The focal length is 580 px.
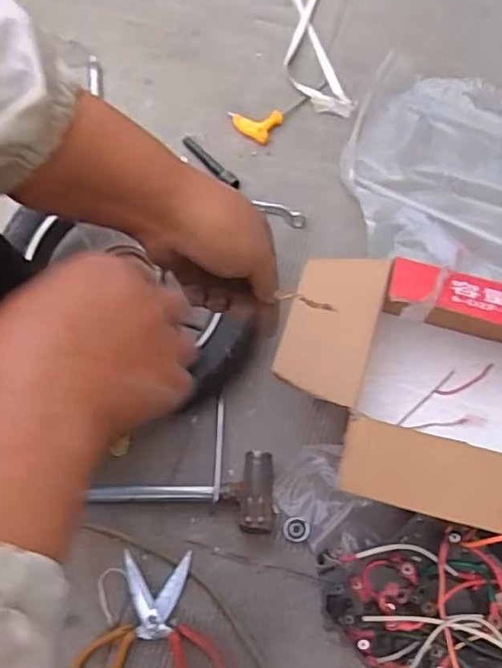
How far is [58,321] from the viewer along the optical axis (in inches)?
10.03

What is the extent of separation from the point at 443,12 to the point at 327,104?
35.0 centimetres

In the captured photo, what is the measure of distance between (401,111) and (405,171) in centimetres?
12.4

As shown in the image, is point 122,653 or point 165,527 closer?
point 122,653

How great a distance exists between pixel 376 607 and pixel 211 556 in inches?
8.19

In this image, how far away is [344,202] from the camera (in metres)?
0.943

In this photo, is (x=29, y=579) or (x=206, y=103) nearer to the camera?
(x=29, y=579)

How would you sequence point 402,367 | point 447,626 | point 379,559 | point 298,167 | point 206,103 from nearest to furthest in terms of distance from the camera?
point 447,626
point 379,559
point 402,367
point 298,167
point 206,103

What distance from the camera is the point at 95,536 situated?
27.25 inches

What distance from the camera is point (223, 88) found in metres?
1.119

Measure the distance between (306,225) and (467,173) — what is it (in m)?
0.274

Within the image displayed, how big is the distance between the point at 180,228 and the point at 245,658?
50.1 cm

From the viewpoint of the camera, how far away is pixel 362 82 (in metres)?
1.115

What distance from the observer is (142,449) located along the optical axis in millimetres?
764

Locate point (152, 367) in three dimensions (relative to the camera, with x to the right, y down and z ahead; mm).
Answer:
(-45, 18, 277)

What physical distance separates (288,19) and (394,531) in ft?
3.038

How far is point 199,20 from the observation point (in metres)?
1.191

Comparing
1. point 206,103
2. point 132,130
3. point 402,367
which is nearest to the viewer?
point 132,130

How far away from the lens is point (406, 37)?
1167 mm

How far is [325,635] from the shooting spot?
62.7 centimetres

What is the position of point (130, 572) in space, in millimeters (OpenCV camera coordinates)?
(-146, 289, 669)

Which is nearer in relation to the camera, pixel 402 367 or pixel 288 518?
pixel 288 518

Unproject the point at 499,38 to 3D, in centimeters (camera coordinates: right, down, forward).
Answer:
(45.6, -52.2, 115.1)
